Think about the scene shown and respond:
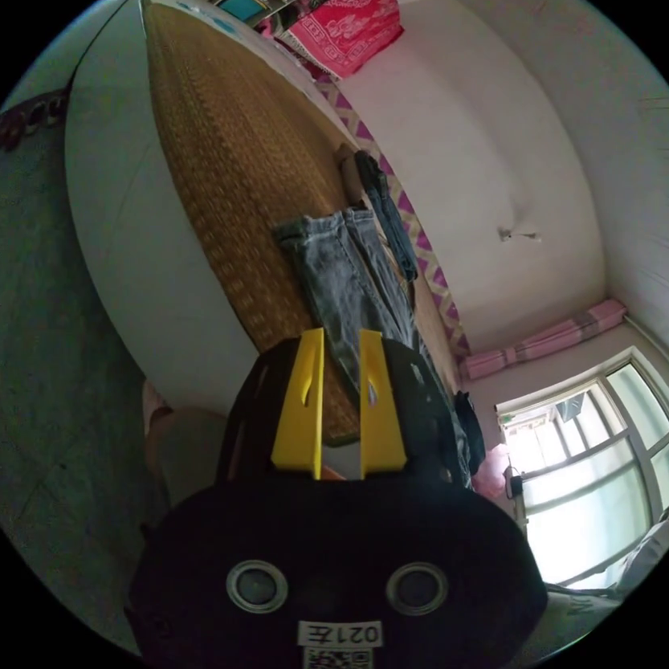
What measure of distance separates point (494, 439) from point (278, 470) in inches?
84.62

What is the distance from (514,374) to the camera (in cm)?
174.9

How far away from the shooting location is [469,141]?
47.82 inches

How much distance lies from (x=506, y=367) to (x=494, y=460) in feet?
3.802

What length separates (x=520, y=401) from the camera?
1580 mm

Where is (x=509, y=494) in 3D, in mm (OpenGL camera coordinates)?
(1183, -1113, -1031)

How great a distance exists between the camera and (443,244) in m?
1.790

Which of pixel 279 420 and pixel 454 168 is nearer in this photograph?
pixel 279 420

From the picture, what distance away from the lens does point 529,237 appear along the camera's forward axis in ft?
4.691

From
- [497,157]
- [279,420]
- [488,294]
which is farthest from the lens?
[488,294]

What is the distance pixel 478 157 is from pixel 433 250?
936 millimetres

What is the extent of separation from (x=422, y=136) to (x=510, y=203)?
0.933 metres

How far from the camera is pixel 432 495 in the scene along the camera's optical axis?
0.047 metres

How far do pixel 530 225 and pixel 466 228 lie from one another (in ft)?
2.056

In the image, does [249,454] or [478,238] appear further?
[478,238]

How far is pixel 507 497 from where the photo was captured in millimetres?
1022

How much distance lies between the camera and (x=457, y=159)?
134.2 cm

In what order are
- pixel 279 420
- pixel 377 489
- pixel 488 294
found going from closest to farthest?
pixel 377 489 → pixel 279 420 → pixel 488 294

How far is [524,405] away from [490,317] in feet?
3.077

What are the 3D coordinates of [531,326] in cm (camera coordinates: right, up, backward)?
(205.5, 7.5, -182.7)

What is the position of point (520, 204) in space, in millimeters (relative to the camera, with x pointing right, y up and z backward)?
(1577, 1110, -1329)

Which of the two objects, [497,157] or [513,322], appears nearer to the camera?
[497,157]

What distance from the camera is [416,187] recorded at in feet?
5.228
